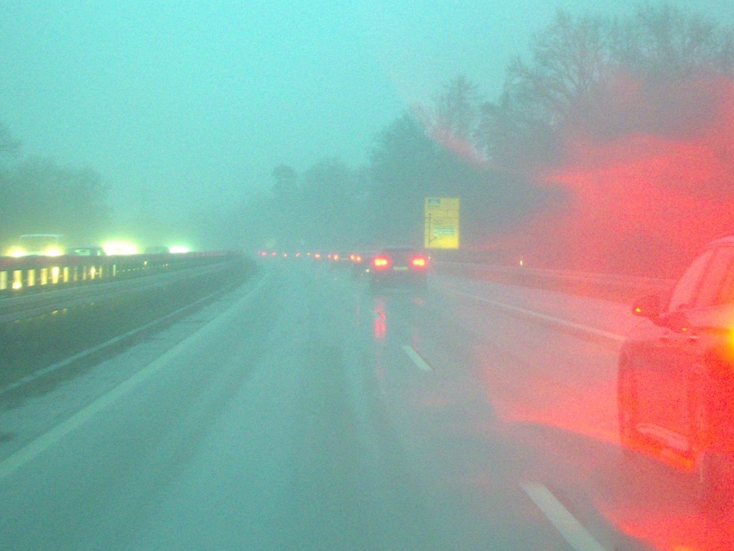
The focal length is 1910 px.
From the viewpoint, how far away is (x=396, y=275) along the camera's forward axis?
2470 inches

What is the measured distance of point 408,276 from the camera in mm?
62635

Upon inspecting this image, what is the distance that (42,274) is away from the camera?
28.4 meters

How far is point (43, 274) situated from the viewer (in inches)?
1112

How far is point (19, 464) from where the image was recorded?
43.2 ft

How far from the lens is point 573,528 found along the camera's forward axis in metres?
10.5

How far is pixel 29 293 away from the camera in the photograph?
88.8 ft

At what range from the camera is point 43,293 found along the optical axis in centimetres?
2849

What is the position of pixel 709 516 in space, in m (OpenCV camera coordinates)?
(1.96, 1.37, 10.97)

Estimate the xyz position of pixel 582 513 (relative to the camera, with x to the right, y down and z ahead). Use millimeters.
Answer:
(1247, 1368, 11087)

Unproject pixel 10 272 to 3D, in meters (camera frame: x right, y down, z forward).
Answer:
(-4.81, -0.03, 25.78)

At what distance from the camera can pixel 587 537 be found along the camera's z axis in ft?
33.4
